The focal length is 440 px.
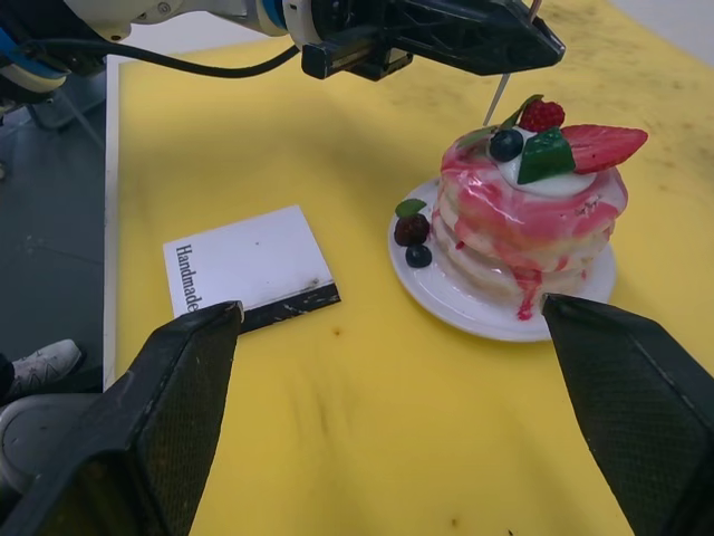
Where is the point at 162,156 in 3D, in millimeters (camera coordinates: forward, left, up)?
(318, 144, 78)

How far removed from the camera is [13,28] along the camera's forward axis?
0.22m

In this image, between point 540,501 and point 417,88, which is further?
point 417,88

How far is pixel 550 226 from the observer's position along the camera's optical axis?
0.18m

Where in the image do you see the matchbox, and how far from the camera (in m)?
(249, 266), 0.245 m

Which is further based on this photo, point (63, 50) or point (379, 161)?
point (379, 161)

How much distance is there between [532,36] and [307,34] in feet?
0.34

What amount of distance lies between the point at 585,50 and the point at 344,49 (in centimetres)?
33.2

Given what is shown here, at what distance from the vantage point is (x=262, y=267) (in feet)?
0.80

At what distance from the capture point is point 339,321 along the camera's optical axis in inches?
9.00

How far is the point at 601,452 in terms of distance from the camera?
0.08 metres

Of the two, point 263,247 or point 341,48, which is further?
point 263,247

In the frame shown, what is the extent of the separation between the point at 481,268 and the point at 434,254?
0.102ft

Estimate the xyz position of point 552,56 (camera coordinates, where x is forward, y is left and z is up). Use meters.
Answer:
(0.179, -0.081, 0.086)

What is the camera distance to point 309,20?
20.8 cm

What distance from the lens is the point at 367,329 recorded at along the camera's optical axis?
0.23 metres

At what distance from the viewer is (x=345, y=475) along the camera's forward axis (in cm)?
18.2

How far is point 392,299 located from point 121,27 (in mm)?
213
